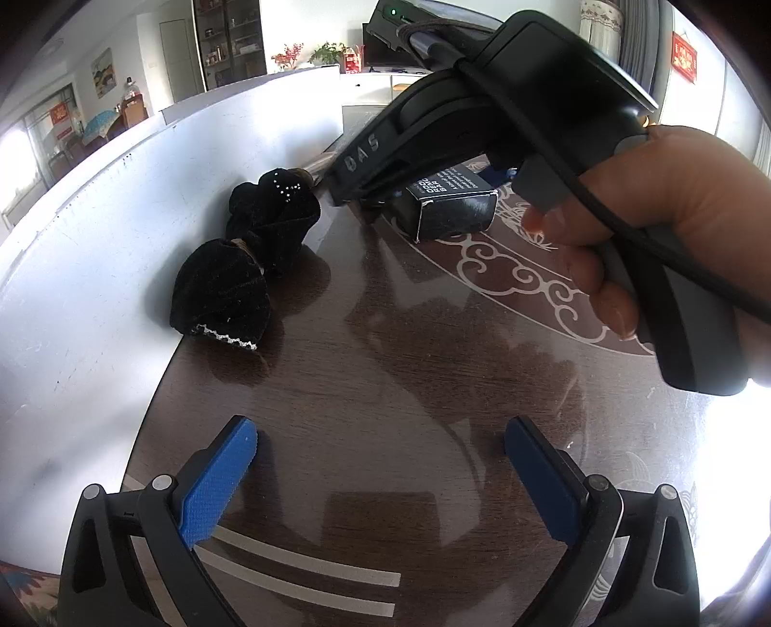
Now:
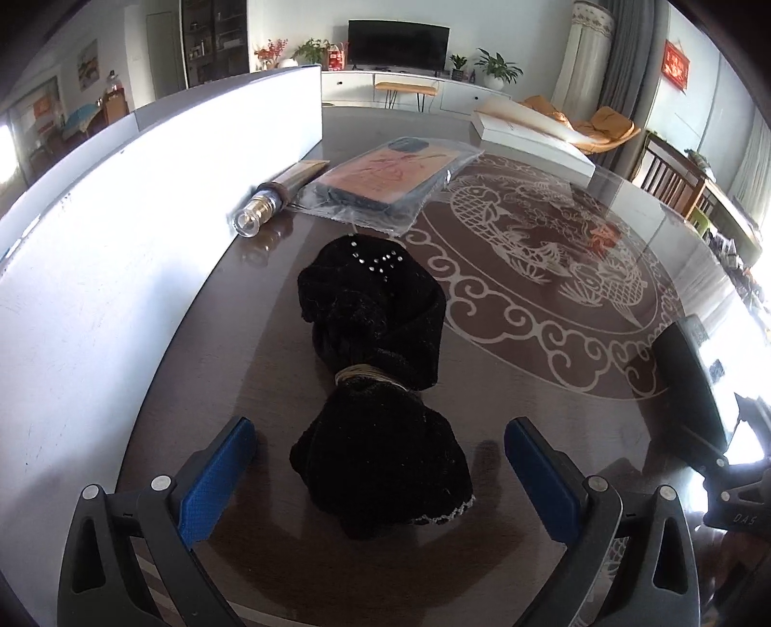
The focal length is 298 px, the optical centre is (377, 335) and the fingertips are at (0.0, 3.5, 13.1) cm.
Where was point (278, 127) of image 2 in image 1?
[299, 121]
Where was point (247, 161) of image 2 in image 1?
[269, 154]
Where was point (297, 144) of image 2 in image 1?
[318, 137]
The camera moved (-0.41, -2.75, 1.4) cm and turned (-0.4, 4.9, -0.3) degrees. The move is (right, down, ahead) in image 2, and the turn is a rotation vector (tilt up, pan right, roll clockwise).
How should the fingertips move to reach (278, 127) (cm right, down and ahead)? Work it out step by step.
In image 1: (299, 121)
Lens distortion: too large to triangulate
Estimated depth ≈ 20.0 cm
Right of the camera ≈ -8.5 cm
Down from the camera ≈ -17.9 cm
From the fingertips = (right, down, depth) − fingertips = (-8.5, -17.9, 20.0) − (0.0, 3.5, 13.1) = (-8.5, -21.4, 6.9) cm
Would closing now pinch that exact spot? no
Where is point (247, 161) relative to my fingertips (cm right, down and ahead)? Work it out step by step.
In image 1: (269, 154)
Lens distortion: too large to triangulate
Estimated depth ≈ 17.4 cm
Right of the camera ≈ -9.4 cm
Down from the camera ≈ -12.6 cm
From the fingertips = (right, down, depth) − fingertips = (-9.4, -12.6, 17.4) − (0.0, 3.5, 13.1) = (-9.4, -16.1, 4.3) cm
Would closing now pinch that exact spot? no
